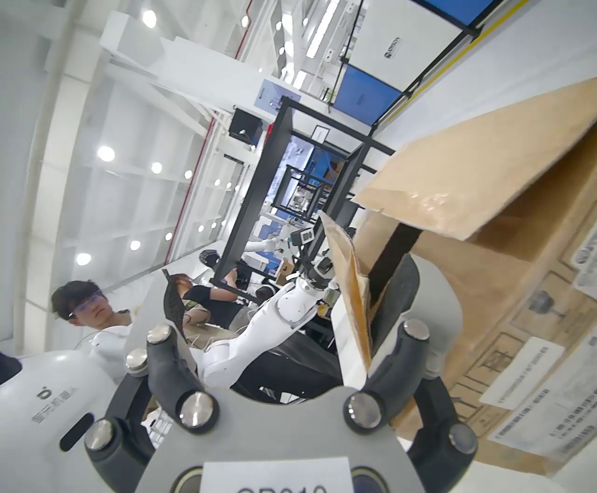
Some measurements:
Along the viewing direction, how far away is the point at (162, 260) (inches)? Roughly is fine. Approx. 233 inches
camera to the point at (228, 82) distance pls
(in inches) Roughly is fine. Approx. 135 inches
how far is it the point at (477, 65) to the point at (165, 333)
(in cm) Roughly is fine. Approx. 274 centimetres
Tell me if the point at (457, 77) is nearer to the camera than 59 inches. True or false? False
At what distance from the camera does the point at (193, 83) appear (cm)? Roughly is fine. Approx. 346 centimetres
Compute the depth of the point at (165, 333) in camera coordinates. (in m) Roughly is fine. Approx. 0.08 metres
